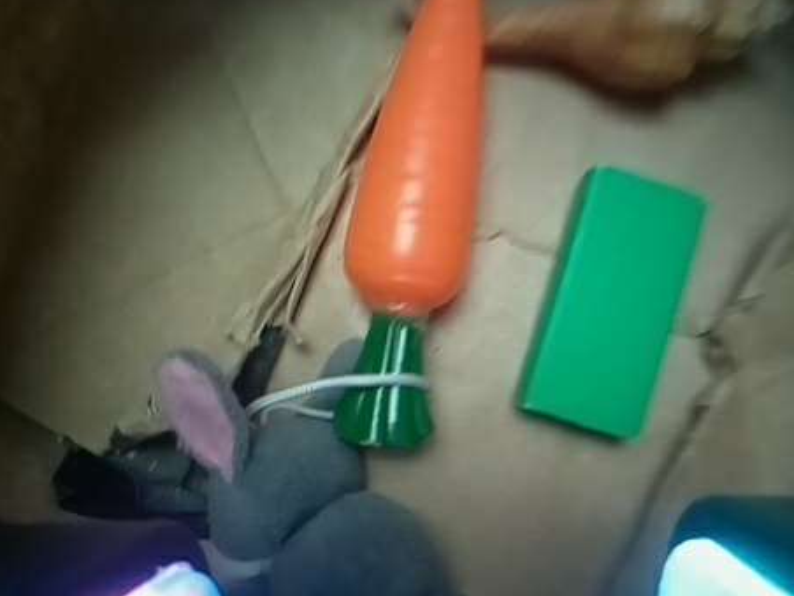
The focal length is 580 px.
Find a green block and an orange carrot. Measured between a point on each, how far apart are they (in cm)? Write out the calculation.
Green block: pixel (613, 299), depth ≈ 13.8 cm
Orange carrot: pixel (422, 141), depth ≈ 13.3 cm
Offset in the image plane ≈ 5.8 cm
Depth offset = 13.8 - 13.3 = 0.5 cm
Distance = √(offset in the image plane² + depth offset²) = √(5.8² + 0.5²) = 5.8 cm
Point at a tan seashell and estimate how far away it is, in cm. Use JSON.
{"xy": [636, 27], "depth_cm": 13.5}
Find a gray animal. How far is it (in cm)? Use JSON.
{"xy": [311, 530], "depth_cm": 12.0}
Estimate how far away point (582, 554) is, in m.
0.150
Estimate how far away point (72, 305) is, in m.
0.159
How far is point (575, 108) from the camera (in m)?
0.155
